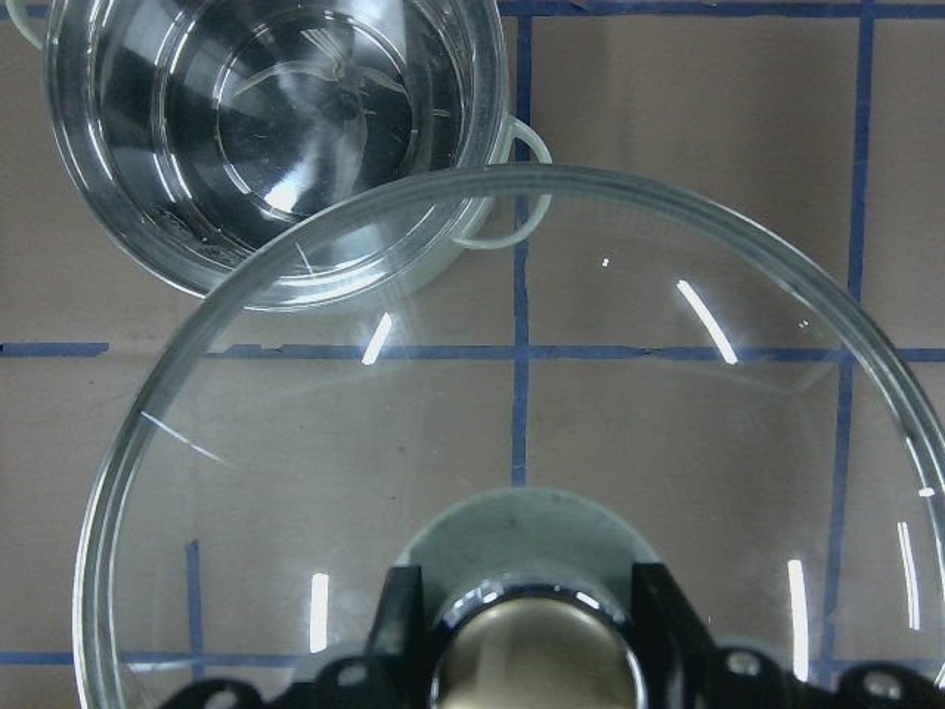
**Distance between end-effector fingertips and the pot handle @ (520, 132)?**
The fingertips are 10.6 in from the pot handle @ (520, 132).

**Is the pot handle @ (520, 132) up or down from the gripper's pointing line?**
In the gripper's frame, the vertical direction toward the pot handle @ (520, 132) is up.

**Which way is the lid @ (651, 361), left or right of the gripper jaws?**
The answer is right.

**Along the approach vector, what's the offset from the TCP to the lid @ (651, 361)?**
13.4 in more.

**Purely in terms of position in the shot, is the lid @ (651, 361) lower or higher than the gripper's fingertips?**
The lid @ (651, 361) is higher in the shot.

